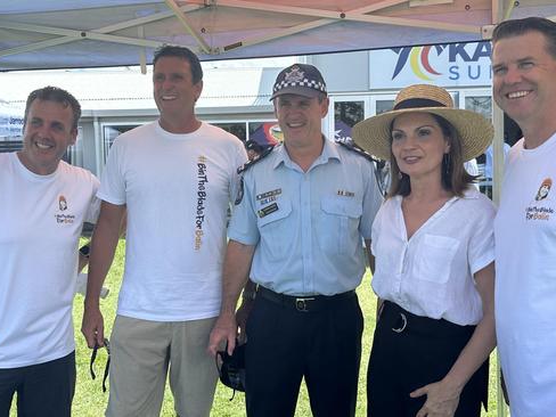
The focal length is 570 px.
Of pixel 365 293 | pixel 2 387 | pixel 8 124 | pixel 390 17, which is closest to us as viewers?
pixel 2 387

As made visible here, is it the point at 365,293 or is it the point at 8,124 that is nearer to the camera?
the point at 365,293

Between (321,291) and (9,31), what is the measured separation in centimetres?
296

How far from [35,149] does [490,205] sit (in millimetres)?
1832

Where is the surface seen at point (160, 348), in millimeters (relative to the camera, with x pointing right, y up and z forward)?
(-535, -634, 2608)

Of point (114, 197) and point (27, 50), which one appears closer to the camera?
point (114, 197)

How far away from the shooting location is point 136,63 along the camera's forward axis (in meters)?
4.06

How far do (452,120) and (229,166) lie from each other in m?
1.08

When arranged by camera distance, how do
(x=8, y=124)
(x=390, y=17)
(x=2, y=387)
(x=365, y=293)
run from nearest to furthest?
(x=2, y=387) < (x=390, y=17) < (x=365, y=293) < (x=8, y=124)

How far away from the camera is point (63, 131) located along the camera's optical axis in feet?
8.26

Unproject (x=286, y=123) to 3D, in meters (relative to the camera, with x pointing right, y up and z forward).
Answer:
(0.04, 0.37, 2.51)

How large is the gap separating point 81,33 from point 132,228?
6.01ft

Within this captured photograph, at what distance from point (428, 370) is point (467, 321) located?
22cm

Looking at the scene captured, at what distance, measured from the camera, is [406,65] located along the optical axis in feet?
32.0

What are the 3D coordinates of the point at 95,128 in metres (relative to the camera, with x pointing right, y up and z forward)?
(-3.78, 1.66, 11.92)

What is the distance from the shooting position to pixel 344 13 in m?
3.45

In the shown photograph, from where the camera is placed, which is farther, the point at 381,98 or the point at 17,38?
the point at 381,98

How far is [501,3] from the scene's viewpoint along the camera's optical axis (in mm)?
3142

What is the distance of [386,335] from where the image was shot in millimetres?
2093

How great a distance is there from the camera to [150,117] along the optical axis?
11.8 m

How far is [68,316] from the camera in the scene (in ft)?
8.15

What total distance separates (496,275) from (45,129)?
1890mm

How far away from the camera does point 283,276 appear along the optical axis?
244 centimetres
